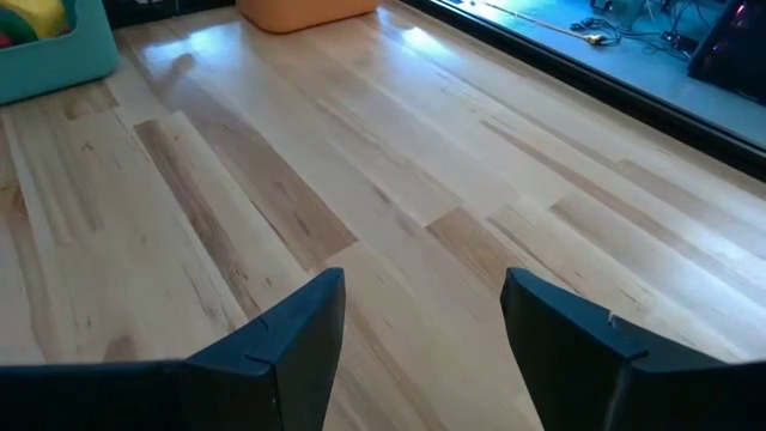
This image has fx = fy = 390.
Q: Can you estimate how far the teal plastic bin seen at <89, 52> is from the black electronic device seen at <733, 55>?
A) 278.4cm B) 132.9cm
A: A)
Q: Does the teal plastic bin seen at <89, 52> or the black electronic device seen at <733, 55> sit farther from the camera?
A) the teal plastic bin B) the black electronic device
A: B)
